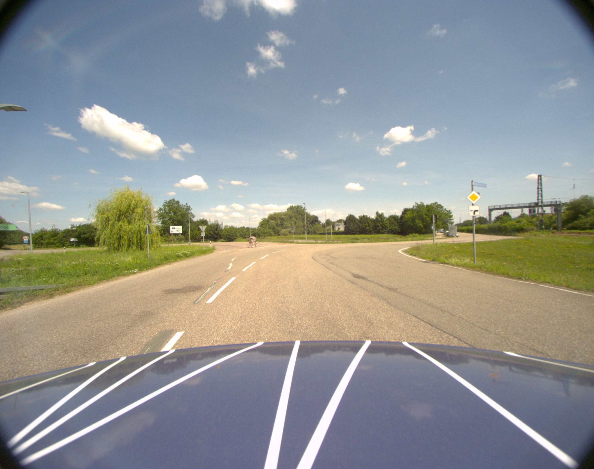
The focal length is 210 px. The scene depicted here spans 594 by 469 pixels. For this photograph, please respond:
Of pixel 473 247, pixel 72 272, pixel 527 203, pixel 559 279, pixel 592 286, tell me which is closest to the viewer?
pixel 592 286

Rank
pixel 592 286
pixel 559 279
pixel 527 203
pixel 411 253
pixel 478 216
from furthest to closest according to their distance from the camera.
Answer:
pixel 527 203 > pixel 411 253 > pixel 478 216 > pixel 559 279 > pixel 592 286

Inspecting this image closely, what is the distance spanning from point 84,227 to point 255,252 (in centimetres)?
6817

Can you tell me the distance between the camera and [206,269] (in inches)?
450

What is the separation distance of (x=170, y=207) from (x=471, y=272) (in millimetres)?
81095

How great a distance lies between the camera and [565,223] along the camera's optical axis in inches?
2664

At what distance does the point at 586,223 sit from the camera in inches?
2276

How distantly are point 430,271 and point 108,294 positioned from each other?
11190 millimetres

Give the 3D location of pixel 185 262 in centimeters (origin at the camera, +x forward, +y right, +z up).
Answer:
(1615, -868, -195)

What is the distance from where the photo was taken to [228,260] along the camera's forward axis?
15.7 m

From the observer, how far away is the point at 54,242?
58.0 metres

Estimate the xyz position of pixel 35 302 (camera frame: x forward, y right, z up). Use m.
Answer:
(5.90, -7.42, -1.85)

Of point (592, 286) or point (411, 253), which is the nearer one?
point (592, 286)

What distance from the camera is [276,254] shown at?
17.3 m

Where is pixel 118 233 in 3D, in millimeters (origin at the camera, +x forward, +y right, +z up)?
(27419, -23636, 488)

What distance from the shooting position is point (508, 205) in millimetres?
69726

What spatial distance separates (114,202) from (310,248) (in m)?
26.4

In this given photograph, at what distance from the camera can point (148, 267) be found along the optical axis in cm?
1206

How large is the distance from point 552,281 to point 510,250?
10942mm

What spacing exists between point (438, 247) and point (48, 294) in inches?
811

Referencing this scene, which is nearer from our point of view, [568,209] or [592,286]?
[592,286]

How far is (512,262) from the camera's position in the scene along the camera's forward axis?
372 inches
